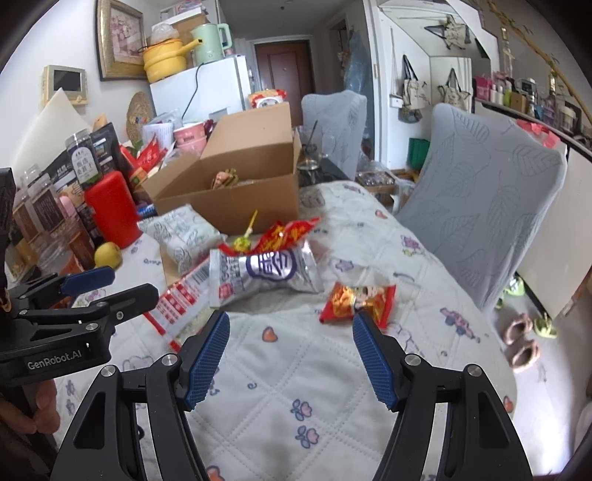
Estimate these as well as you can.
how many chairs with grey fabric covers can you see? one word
Two
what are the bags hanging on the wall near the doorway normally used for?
They are used for carrying personal things around.
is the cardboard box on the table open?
Yes, its flaps are open.
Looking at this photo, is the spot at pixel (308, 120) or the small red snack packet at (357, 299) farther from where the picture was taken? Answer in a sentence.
The spot at pixel (308, 120) sits farther back.
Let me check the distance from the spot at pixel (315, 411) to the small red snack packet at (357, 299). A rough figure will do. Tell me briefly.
Close to 11 cm.
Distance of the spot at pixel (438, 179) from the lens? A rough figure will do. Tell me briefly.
Roughly 52 cm.
